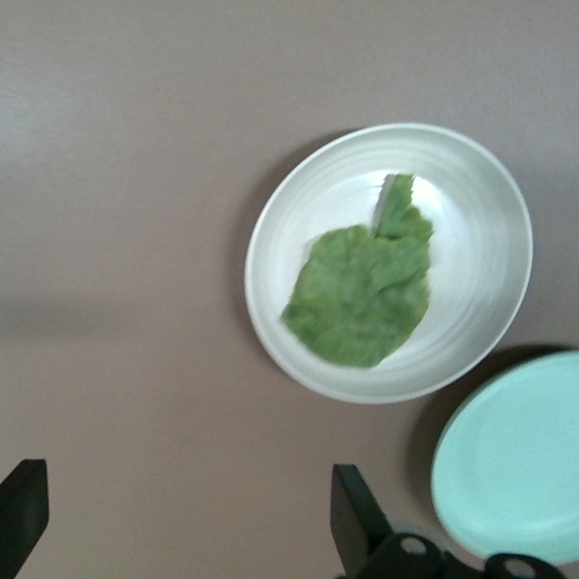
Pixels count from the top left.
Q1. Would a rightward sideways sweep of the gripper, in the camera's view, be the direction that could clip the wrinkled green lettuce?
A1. yes

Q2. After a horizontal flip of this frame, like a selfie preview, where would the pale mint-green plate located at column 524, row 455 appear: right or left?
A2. left

